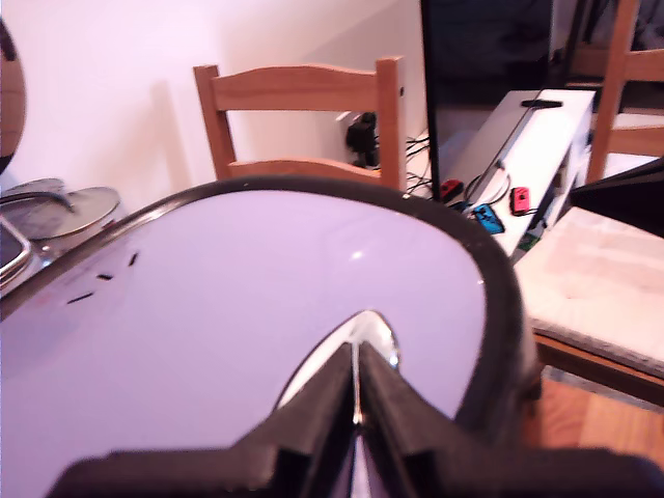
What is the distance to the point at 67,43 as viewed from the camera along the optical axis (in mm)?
618

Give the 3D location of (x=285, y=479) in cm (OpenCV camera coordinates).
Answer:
(-0.6, 3.0, 6.0)

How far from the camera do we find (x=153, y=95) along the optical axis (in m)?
0.73

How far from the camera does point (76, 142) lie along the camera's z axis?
0.65 metres

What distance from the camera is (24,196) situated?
536 mm

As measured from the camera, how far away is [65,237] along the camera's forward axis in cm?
46.1

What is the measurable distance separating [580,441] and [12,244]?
0.51m

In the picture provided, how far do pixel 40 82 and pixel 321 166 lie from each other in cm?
37.5

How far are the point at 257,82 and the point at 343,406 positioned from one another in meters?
0.64

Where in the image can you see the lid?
[228,310]

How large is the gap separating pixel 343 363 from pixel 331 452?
0.03 m

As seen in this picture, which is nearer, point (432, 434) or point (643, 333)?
point (432, 434)

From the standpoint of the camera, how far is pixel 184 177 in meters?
0.81

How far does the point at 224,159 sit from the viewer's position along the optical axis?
756 millimetres

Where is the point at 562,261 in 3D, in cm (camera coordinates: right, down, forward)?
(43.5, 2.9, 90.5)

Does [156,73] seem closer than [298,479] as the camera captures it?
No

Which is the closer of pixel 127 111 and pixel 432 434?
pixel 432 434

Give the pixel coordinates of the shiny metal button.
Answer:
(372, 336)

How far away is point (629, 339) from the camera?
29.73 inches
